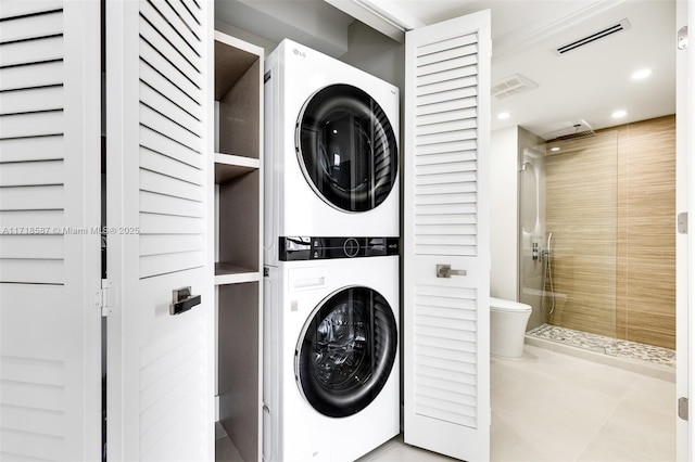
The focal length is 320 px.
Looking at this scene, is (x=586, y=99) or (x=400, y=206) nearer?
(x=400, y=206)

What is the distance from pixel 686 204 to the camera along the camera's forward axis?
50.0 inches

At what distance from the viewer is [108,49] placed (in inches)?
24.0

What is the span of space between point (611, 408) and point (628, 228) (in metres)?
1.87

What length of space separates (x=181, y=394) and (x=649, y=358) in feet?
12.1

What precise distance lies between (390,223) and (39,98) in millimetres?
1320

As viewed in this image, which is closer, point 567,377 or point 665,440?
point 665,440

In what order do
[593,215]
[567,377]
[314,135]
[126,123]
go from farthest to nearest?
[593,215] → [567,377] → [314,135] → [126,123]

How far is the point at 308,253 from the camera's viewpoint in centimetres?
132

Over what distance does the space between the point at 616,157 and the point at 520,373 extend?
7.63ft

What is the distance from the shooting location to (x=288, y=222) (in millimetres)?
1271

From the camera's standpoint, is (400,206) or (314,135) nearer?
(314,135)

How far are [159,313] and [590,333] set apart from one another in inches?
151

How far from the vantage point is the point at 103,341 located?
2.07ft

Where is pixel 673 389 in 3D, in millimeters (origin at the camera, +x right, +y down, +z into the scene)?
(2368, 1155, 2305)

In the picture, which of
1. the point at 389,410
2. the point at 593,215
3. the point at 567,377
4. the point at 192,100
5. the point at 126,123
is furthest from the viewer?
the point at 593,215

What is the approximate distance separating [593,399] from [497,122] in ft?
8.28

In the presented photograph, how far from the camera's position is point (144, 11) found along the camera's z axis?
0.66 metres

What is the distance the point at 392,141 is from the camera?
1626mm

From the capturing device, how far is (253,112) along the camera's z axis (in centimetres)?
137

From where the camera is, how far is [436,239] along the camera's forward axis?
157 cm

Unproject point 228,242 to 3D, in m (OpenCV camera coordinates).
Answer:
(-0.62, 0.06, 1.66)

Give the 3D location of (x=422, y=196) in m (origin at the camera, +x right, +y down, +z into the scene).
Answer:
(0.38, -0.17, 1.60)
